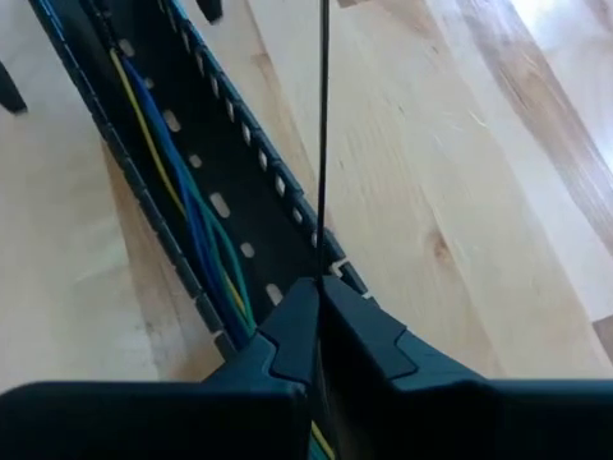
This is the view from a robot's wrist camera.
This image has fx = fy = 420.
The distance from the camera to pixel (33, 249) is 18.2 cm.
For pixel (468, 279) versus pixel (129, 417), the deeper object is pixel (468, 279).
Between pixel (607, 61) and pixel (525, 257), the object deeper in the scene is pixel (607, 61).
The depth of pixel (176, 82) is 20.3 cm.
